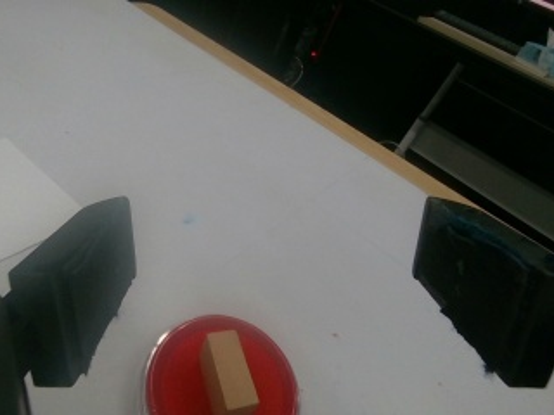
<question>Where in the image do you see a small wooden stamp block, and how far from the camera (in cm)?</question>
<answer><229, 372>, 16.3 centimetres</answer>
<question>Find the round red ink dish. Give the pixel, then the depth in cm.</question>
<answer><168, 381>, 17.5 centimetres</answer>
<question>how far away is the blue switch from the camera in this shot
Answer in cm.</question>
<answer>I don't see a blue switch.</answer>
